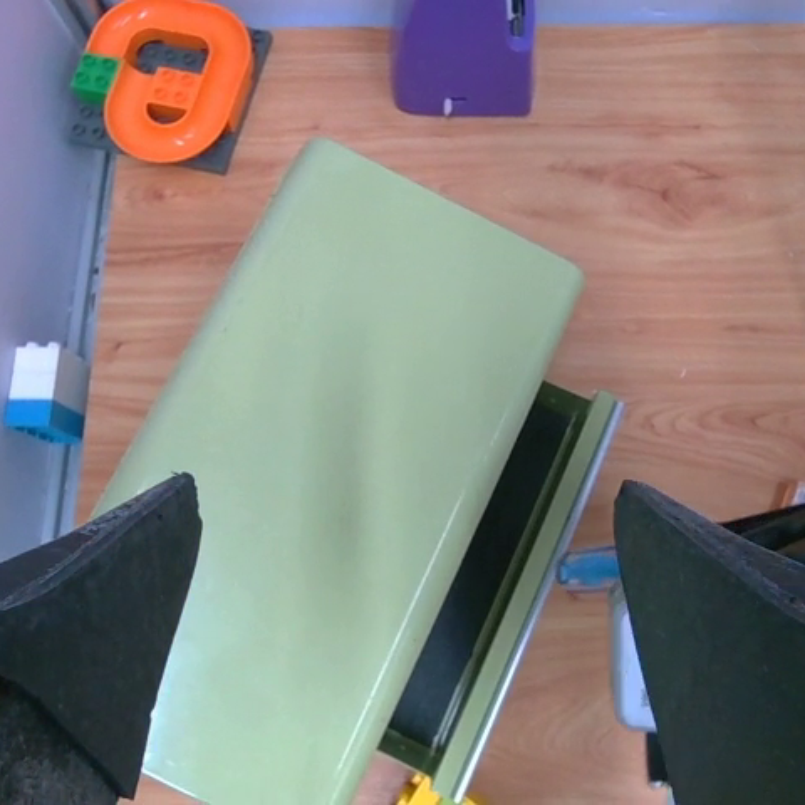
The answer for where the blue-white brick seen at column 46, row 391 is vertically in the image relative to the drawer seen at column 514, row 562 is up.
In the image, the sideways direction away from the box seen at column 342, row 472 for the gripper is right.
In the photo, the drawer seen at column 514, row 562 appears, relative to the box seen at column 342, row 472, more to the right.
Moving the box seen at column 342, row 472 over to the blue-white brick seen at column 46, row 391 requires a horizontal shift in the frame to the left.
Camera depth of the box seen at column 342, row 472 relative to the blue-white brick seen at column 46, row 391: closer.
